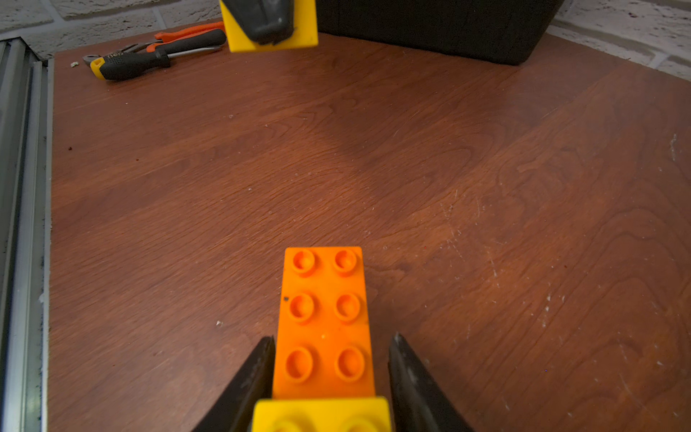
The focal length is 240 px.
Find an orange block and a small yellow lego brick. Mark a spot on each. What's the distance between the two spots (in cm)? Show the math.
Orange block: at (322, 366), depth: about 7.2 cm
Small yellow lego brick: at (301, 411), depth: about 5.8 cm
Gap in the image plane: about 0.5 cm
Depth gap = 7.2 - 5.8 = 1.4 cm
Total distance = sqrt(gap in the image plane^2 + depth gap^2) = sqrt(0.5^2 + 1.4^2) = 1.5 cm
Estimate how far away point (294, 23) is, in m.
0.090
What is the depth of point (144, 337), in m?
0.134
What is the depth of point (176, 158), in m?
0.214
